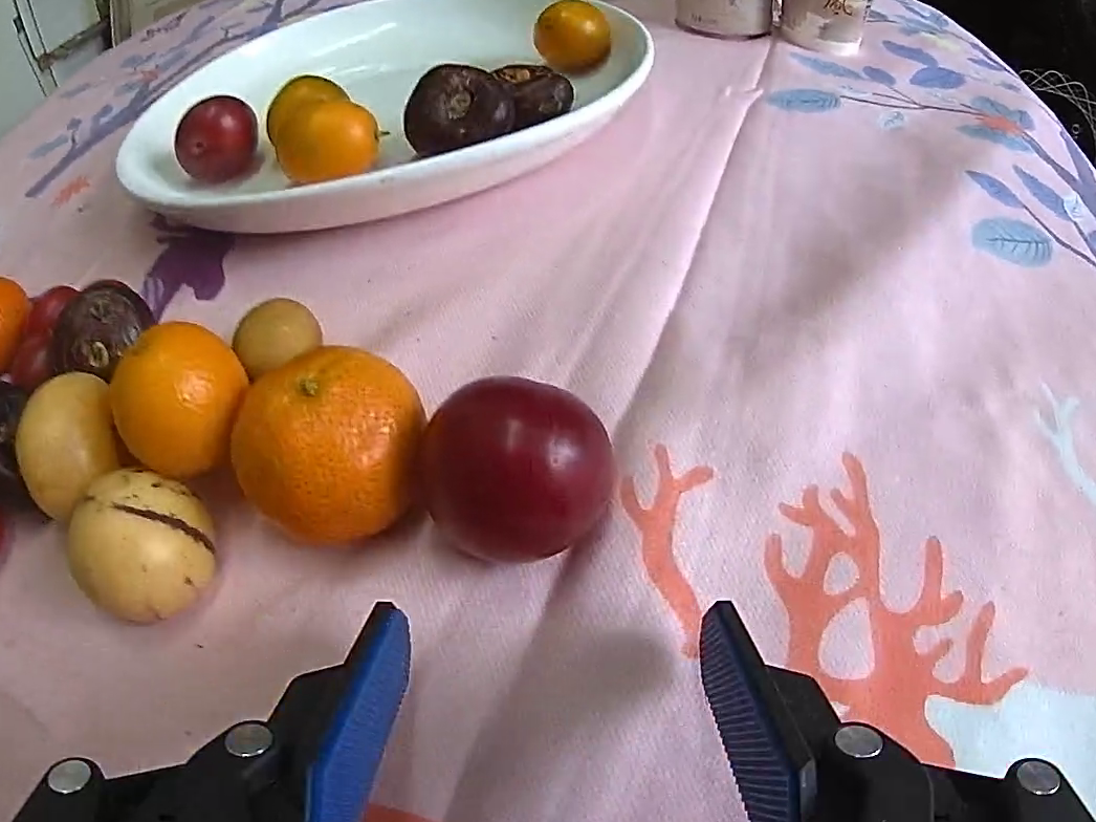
the plum at pixel (520,470) est. width: 4.1 cm
the plum at pixel (520,470) distance from lens: 12.2 cm
